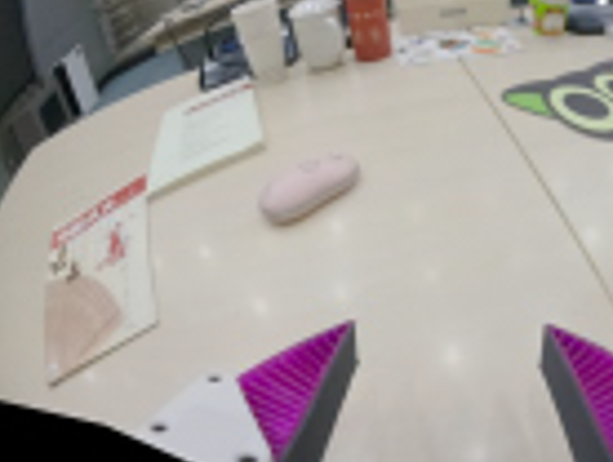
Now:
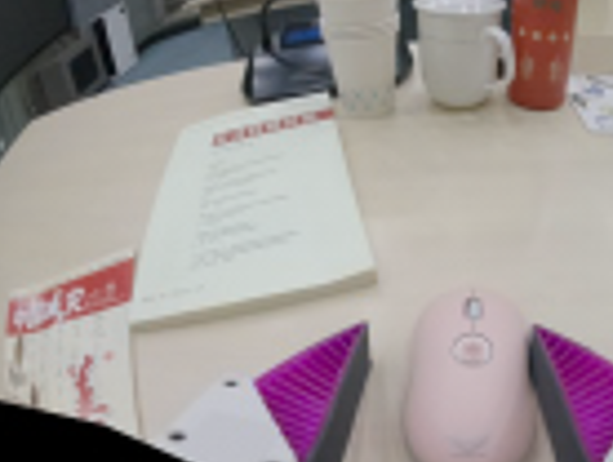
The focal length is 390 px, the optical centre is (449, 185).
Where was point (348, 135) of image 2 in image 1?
[260, 94]
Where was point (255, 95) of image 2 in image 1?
[207, 86]
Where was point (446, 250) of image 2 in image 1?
[300, 131]
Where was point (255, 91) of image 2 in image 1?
[207, 84]
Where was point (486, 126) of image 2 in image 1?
[337, 75]
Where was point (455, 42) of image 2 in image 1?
[311, 30]
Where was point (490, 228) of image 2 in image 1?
[324, 119]
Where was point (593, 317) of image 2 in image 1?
[365, 145]
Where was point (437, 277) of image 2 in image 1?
[294, 142]
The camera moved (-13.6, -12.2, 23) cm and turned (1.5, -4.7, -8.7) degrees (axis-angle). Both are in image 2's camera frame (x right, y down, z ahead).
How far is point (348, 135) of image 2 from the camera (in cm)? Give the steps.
Same point in image 1: (260, 94)
Lens distortion: too large to triangulate
Estimated depth ≈ 35.7 cm
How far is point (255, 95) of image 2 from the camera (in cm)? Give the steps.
Same point in image 1: (207, 86)
Lens distortion: too large to triangulate
Estimated depth ≈ 39.4 cm
